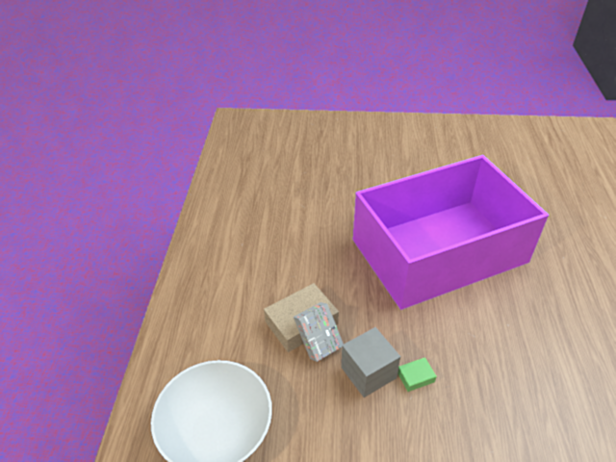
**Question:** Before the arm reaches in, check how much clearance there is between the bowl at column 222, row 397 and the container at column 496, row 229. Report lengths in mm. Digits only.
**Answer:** 275

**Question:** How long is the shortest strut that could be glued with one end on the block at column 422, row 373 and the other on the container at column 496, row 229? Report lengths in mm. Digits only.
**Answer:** 107

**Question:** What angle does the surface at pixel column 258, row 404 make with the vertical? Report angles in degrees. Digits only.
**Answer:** 37

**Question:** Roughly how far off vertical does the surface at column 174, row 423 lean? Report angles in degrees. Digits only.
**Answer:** 45

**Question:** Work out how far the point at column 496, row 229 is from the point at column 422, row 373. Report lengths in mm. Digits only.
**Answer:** 374

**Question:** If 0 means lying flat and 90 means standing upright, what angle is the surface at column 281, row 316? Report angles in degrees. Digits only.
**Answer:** 0

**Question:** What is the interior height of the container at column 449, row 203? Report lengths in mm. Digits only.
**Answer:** 113

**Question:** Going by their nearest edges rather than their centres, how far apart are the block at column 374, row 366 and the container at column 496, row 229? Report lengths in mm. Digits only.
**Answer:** 95

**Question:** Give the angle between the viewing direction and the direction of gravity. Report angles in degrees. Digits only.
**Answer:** 45

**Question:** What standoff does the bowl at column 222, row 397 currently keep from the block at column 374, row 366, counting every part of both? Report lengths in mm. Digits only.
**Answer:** 126

